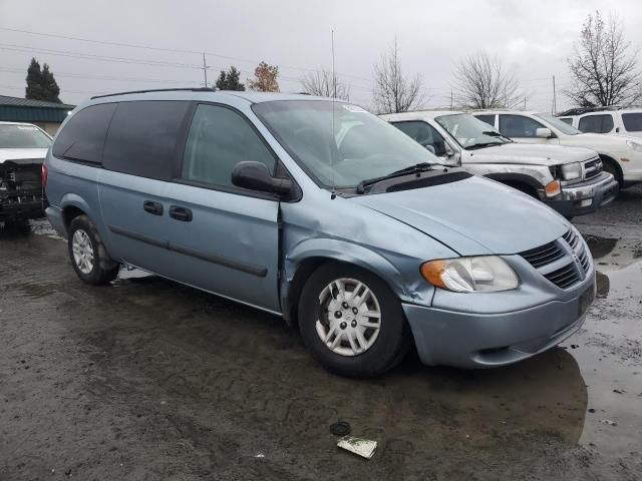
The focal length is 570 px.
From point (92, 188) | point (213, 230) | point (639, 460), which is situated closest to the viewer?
point (639, 460)

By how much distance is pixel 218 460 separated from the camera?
2.67 m

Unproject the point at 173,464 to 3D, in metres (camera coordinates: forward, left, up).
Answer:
(2.64, 0.69, -1.04)

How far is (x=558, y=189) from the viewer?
6.83 m

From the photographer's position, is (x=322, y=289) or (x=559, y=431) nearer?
(x=559, y=431)

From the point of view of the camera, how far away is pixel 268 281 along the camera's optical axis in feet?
12.1

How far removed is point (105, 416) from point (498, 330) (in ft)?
7.03

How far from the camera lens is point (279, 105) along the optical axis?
4156 millimetres

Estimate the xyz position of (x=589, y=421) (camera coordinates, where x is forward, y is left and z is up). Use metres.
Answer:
(2.92, -1.38, -0.93)

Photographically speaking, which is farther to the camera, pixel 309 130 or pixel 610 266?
pixel 610 266

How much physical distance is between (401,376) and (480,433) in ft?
2.33

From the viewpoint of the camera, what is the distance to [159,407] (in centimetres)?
318

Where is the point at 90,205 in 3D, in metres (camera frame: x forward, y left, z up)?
(5.15, 2.08, 0.31)

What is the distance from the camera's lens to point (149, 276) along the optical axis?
600 centimetres

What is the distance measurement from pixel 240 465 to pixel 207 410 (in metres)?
0.58

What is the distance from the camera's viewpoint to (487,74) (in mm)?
41219

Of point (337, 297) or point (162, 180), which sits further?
point (162, 180)

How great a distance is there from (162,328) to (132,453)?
5.77 feet

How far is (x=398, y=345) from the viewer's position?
3.15m

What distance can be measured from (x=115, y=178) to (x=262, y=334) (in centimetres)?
186

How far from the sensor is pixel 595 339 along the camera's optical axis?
13.0 ft

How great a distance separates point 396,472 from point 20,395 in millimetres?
2288

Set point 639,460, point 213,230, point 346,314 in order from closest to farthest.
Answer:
point 639,460 → point 346,314 → point 213,230
